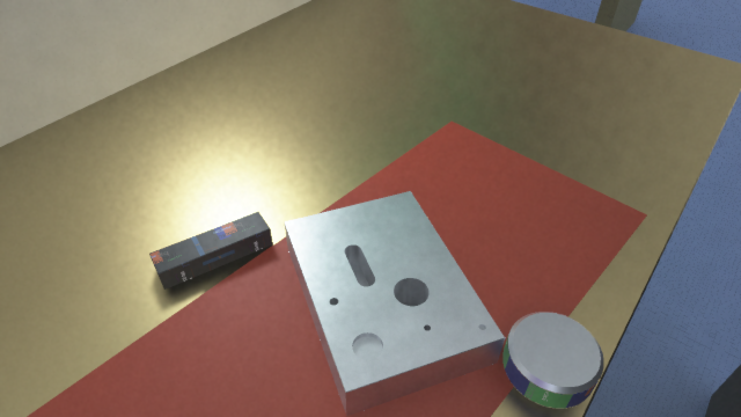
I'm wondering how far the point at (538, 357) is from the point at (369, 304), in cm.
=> 16.0
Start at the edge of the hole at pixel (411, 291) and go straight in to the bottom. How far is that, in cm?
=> 4.0
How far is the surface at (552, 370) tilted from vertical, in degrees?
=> 90
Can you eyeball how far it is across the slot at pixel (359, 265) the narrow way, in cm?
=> 1.8
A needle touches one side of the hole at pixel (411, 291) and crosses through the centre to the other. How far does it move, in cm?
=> 3.4
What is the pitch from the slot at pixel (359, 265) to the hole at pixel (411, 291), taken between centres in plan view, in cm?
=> 6.1
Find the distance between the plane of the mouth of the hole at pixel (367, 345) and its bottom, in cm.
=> 0.6
